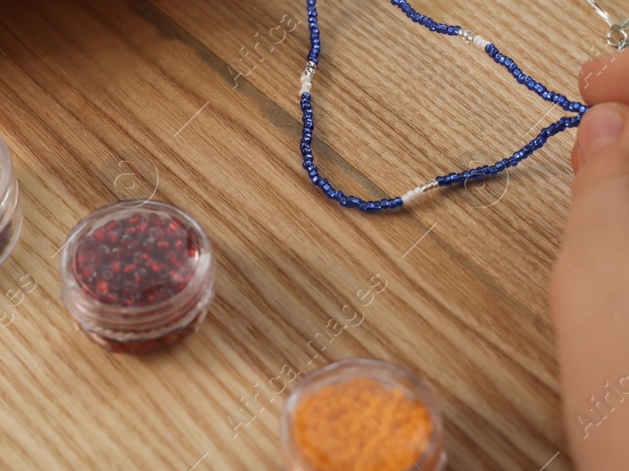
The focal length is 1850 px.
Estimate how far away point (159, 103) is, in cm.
38.8
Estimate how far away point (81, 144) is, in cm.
38.1
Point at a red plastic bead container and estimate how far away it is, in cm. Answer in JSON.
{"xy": [137, 275], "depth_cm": 35.0}
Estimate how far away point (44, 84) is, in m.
0.392
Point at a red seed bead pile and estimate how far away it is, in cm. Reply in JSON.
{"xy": [137, 260], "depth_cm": 35.2}
